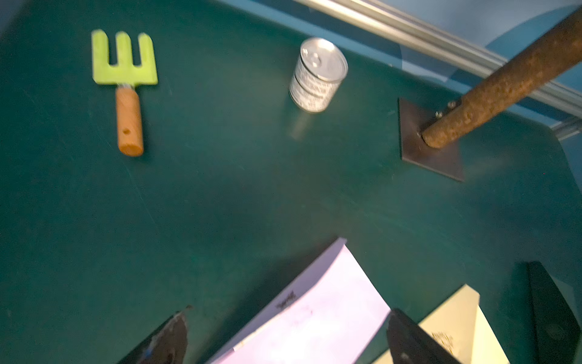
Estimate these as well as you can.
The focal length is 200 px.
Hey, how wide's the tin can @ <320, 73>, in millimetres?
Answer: About 67 mm.
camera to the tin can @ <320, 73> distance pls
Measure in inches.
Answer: About 10.8 in.
